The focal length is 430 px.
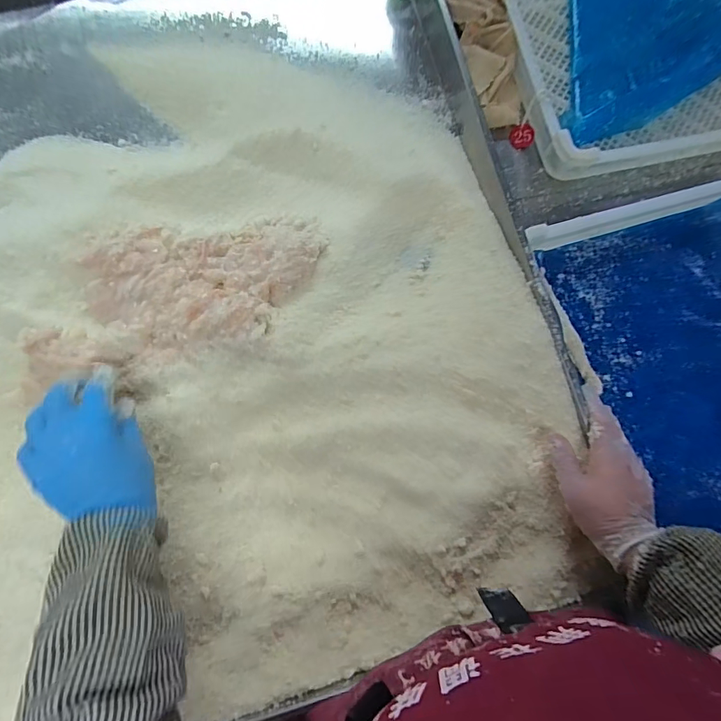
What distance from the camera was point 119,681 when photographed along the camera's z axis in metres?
0.316

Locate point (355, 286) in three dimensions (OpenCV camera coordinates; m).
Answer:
(-0.006, -0.097, 0.574)

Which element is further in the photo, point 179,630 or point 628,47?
point 628,47

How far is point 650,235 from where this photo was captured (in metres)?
0.625

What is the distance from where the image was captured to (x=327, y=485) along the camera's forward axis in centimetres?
51.7

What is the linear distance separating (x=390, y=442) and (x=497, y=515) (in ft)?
0.489

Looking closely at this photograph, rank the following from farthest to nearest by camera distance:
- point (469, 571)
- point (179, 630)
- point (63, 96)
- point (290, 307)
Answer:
point (63, 96)
point (290, 307)
point (469, 571)
point (179, 630)

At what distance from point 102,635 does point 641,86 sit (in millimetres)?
911

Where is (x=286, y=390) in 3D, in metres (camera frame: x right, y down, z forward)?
(-0.089, 0.036, 0.520)

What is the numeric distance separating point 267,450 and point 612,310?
1.637ft

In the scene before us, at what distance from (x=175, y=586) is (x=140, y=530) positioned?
14.3 cm

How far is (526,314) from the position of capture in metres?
0.526

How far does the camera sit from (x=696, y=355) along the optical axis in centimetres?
59.3

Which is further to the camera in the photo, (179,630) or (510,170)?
(510,170)

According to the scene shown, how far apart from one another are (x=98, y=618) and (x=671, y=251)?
0.789 m

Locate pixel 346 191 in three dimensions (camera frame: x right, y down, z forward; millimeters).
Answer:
(-20, -232, 596)

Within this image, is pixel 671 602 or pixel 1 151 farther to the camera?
pixel 1 151

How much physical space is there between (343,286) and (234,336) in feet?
0.505

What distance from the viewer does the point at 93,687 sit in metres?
0.307

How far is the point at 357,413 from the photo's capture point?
1.716 ft

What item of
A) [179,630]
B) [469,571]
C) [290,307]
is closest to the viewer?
[179,630]

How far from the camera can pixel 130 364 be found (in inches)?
20.17

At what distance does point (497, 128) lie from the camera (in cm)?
65.0
